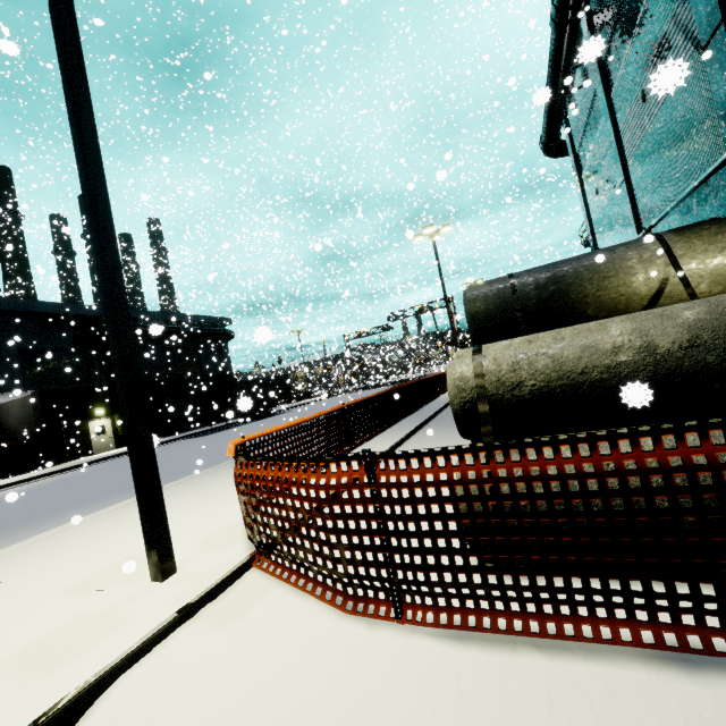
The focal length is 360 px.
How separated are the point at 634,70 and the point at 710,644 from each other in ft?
56.6

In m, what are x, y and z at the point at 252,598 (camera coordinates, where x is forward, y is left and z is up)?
(3.30, 1.00, -2.14)

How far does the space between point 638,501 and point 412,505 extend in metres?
1.57

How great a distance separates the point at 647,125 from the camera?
12.4 m

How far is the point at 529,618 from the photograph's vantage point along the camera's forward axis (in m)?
2.26

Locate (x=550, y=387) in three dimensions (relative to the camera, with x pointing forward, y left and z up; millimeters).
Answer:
(3184, -1647, -214)

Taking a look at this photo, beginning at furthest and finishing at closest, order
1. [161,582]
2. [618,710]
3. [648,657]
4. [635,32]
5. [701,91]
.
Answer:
[635,32] → [701,91] → [161,582] → [648,657] → [618,710]

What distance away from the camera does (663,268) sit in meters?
7.82

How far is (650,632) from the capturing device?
2.11 meters

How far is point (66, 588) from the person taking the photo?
13.2 ft

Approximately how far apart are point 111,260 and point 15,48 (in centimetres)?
267

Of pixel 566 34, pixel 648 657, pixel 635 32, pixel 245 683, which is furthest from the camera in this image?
pixel 566 34

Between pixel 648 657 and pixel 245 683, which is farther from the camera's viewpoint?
pixel 245 683

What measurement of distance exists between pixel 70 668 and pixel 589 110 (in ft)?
83.1

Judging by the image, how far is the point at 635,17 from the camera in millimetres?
11812

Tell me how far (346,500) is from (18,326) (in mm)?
30209

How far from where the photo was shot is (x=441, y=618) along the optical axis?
2.55 metres

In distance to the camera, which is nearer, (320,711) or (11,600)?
(320,711)

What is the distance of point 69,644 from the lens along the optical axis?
290 centimetres

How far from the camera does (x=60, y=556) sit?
5152 millimetres

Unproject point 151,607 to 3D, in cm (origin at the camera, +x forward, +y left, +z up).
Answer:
(322, 188, -217)

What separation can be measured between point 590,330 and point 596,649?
2.38 meters

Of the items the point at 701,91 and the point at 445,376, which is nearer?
the point at 701,91
